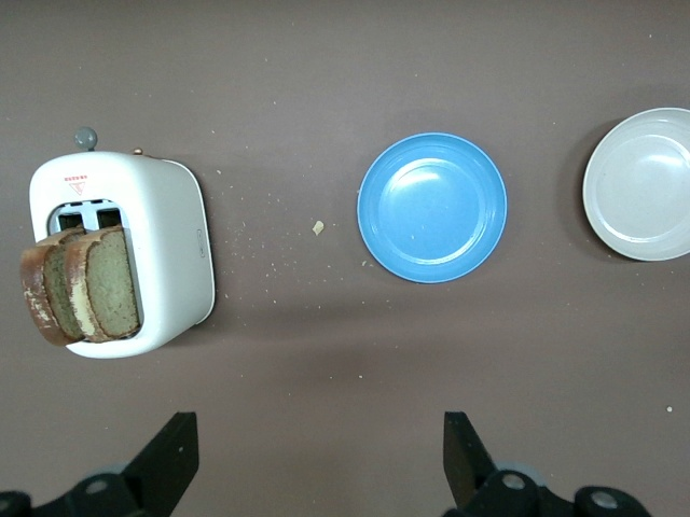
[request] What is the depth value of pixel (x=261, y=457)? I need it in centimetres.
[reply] 64.0
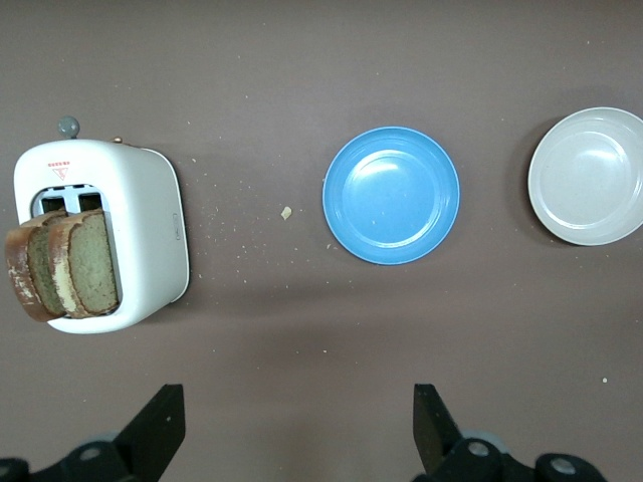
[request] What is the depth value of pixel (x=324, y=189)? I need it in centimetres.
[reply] 56.4
